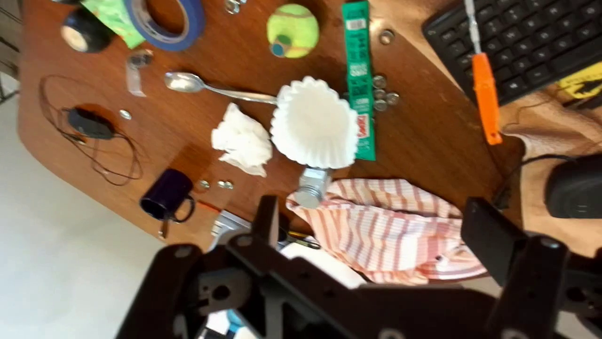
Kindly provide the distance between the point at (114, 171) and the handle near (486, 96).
89.8 cm
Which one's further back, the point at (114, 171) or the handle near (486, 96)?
the point at (114, 171)
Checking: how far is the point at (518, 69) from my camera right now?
37.1 cm
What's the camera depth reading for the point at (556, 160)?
46.9 cm
